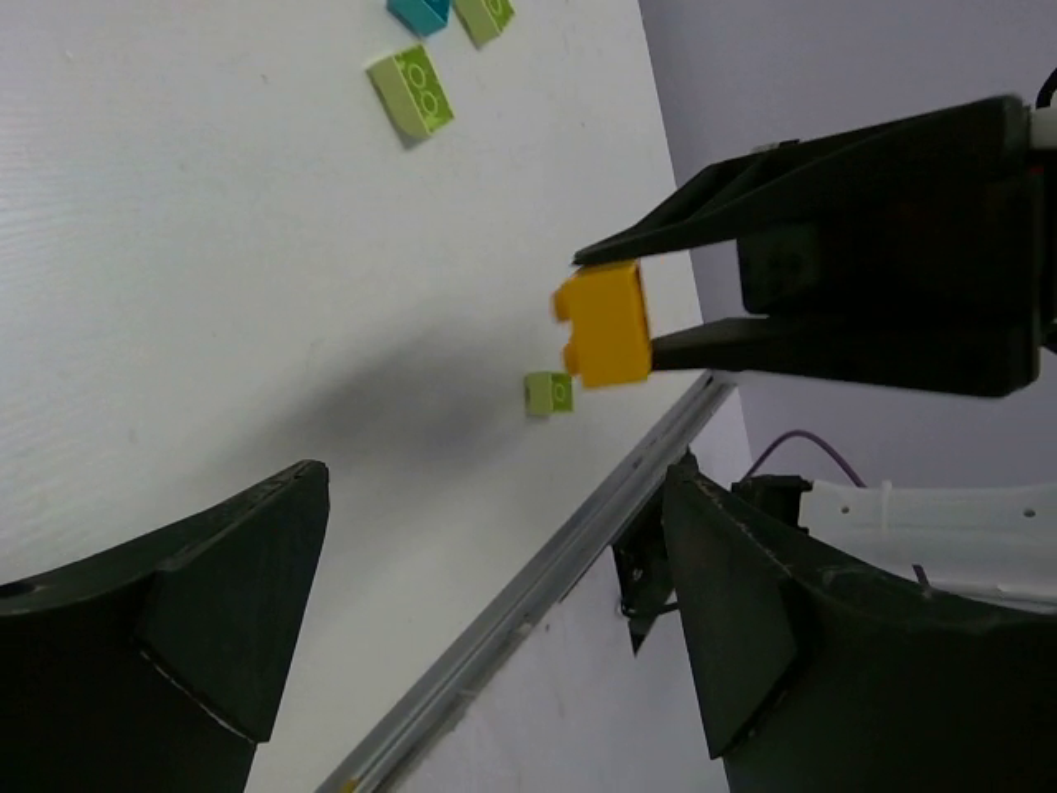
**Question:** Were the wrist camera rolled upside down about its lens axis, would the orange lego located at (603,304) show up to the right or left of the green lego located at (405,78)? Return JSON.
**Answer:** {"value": "left"}

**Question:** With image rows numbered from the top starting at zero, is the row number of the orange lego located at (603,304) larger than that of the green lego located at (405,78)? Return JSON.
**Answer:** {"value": "yes"}

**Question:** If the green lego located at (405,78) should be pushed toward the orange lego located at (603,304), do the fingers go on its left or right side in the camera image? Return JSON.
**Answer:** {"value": "left"}

